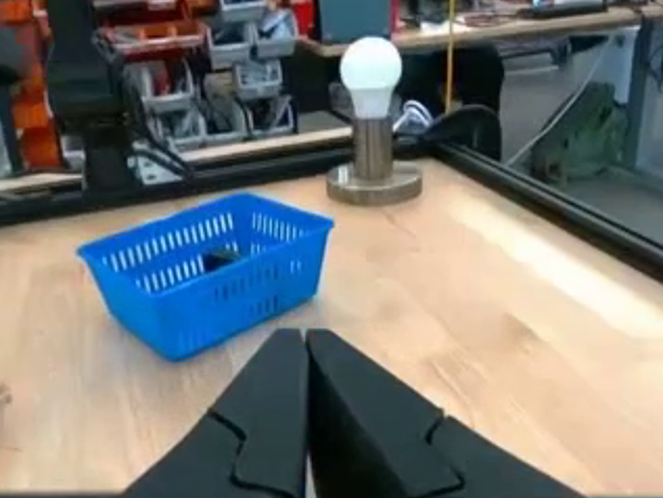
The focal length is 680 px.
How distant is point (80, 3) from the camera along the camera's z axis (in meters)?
0.59

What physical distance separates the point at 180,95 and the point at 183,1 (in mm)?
301

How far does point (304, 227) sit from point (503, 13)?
228.1cm

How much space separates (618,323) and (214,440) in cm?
42.9

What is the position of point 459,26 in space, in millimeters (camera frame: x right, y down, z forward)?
(423, -760, 2368)

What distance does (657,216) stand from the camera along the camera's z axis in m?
2.62

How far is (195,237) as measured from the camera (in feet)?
1.72

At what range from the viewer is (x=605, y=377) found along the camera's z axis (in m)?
0.40

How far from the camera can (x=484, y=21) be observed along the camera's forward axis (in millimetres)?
2397

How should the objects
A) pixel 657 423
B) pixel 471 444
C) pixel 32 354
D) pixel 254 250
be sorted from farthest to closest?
pixel 254 250, pixel 32 354, pixel 657 423, pixel 471 444

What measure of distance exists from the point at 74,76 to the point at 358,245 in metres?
0.32

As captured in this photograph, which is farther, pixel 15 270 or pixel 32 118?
pixel 32 118

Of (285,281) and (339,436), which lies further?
(285,281)

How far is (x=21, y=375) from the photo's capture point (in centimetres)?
41.7

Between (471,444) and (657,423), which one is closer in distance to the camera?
(471,444)

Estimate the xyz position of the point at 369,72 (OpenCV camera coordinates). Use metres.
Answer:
(0.033, -0.167, 0.646)

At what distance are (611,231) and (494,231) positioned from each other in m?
0.09

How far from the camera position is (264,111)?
2295 millimetres

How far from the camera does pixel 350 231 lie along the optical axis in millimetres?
610

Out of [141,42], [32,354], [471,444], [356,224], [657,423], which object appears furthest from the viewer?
[141,42]

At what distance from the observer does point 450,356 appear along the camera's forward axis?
1.396 feet

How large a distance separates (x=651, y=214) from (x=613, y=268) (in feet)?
7.67

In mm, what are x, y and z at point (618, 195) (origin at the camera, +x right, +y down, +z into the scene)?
(1112, -212, 2835)
